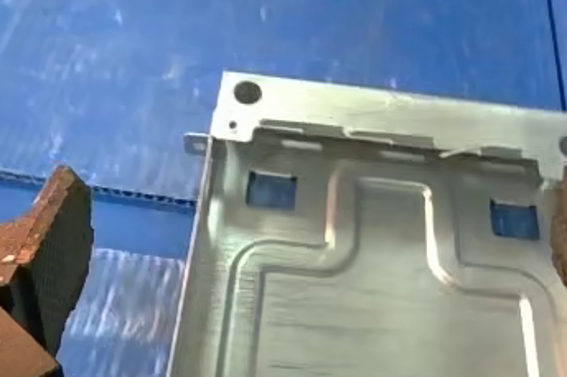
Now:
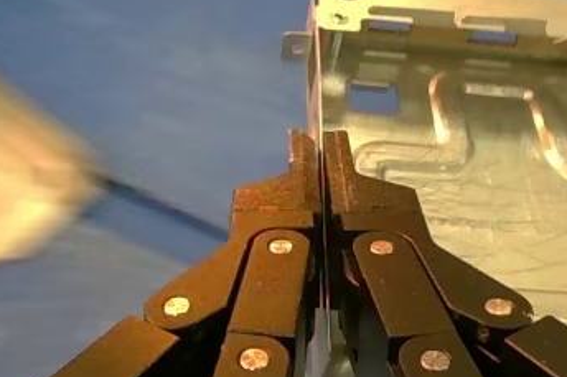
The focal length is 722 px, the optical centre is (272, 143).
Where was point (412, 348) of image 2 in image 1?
on the gripper
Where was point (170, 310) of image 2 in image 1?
on the gripper
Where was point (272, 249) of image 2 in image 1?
on the gripper
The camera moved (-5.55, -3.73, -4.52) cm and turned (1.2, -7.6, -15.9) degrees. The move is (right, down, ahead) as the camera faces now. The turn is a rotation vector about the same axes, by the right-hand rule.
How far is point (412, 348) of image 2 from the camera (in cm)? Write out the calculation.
Match in image 1: it moves with the camera, so can't triangulate
Estimated depth ~ 9.1 cm
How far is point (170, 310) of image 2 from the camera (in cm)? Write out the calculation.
Match in image 1: it moves with the camera, so can't triangulate
Estimated depth ~ 10.1 cm
